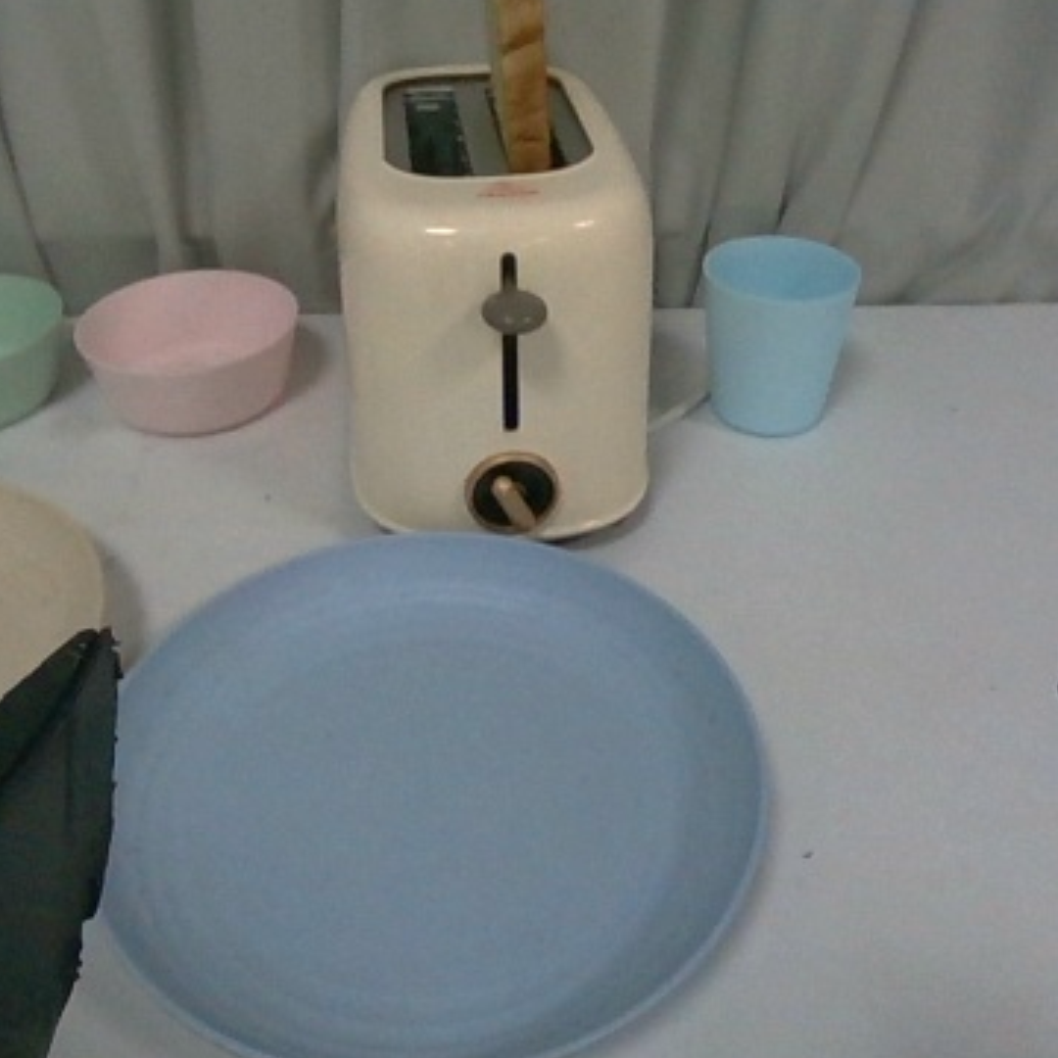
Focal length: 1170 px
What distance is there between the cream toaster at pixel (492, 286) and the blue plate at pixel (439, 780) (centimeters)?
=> about 18.1 cm
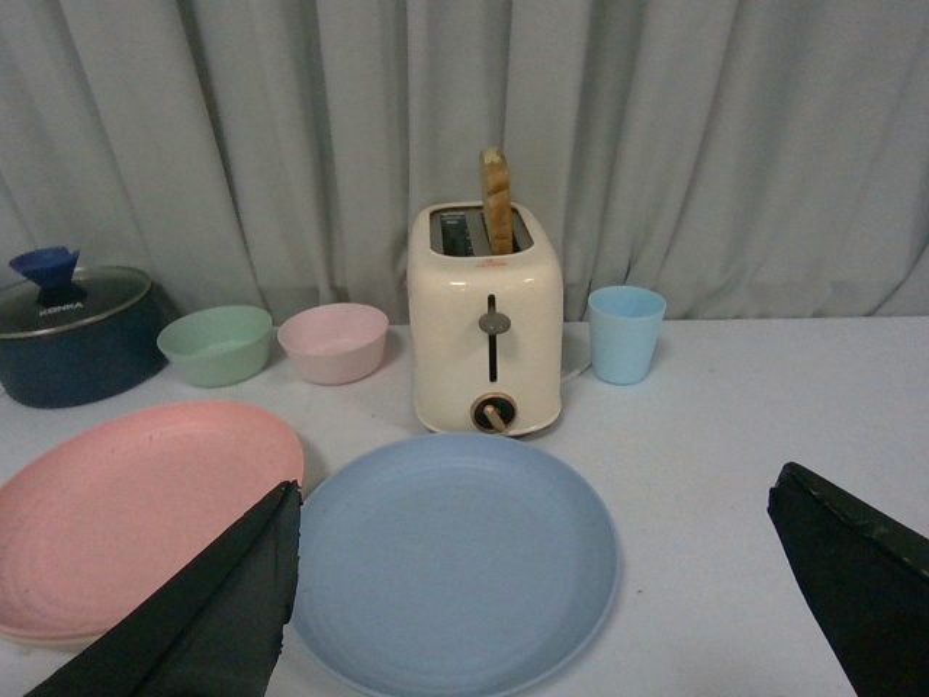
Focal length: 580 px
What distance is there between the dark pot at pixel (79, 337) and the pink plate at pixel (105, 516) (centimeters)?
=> about 20.8 cm
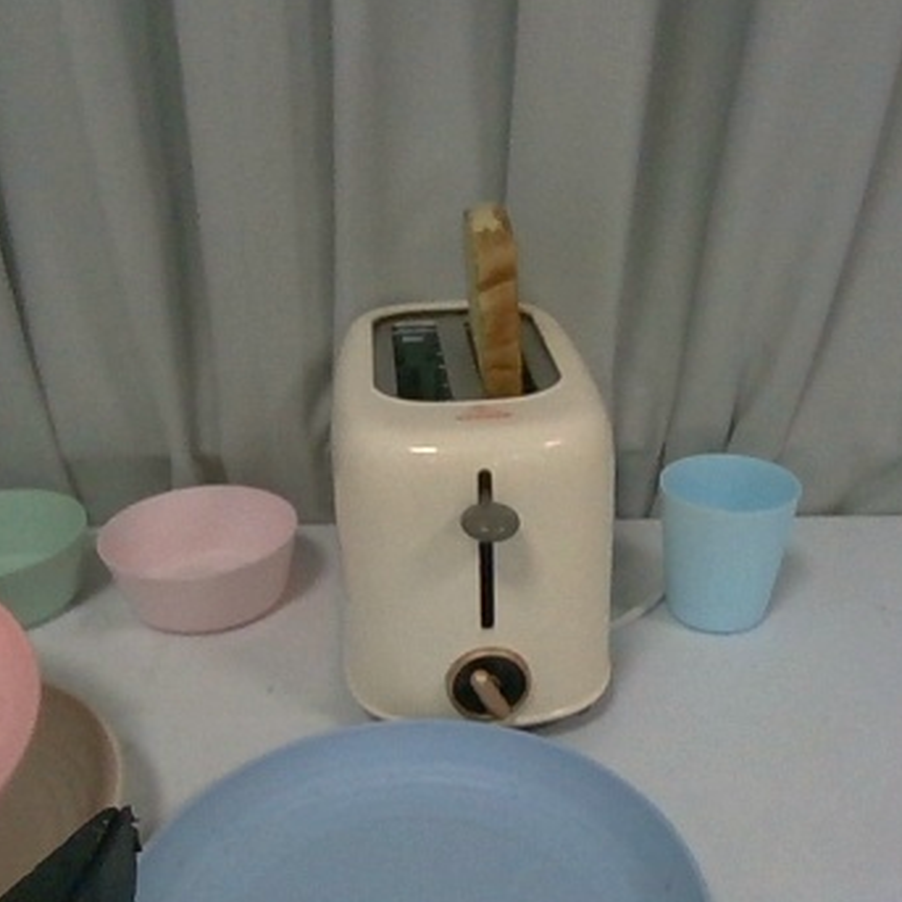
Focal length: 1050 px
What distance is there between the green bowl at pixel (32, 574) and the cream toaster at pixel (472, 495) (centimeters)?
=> about 29.9 cm
